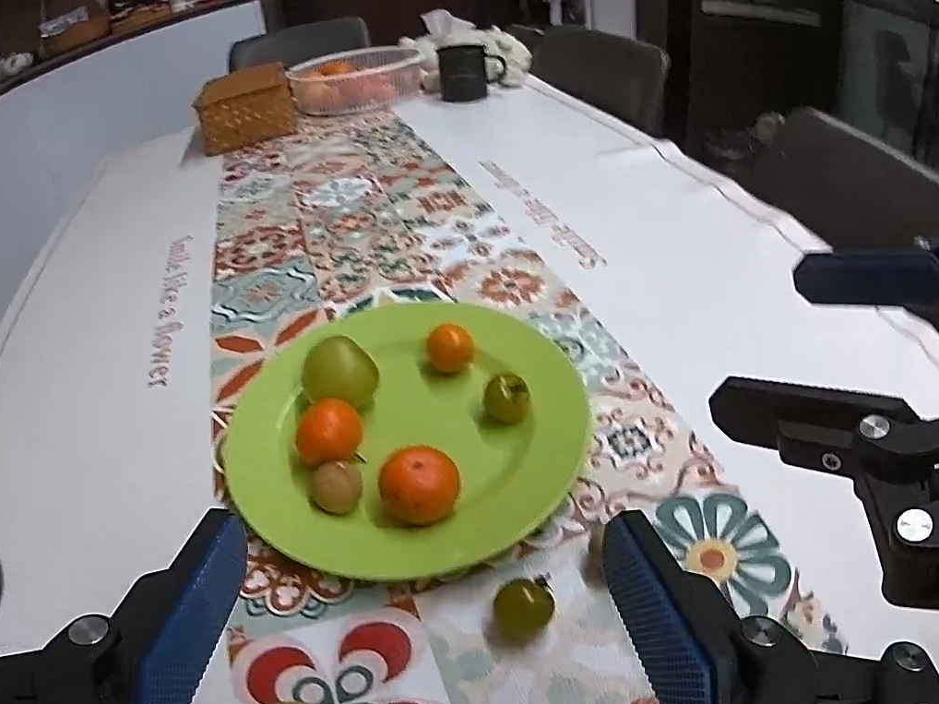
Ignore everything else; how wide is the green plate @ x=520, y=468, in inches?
8.4 in

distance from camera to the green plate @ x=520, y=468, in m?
0.303 m

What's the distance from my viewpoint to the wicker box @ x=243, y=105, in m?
0.806 m

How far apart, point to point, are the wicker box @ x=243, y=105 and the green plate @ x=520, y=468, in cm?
77.0 cm

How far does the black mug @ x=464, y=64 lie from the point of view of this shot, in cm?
84.5 cm

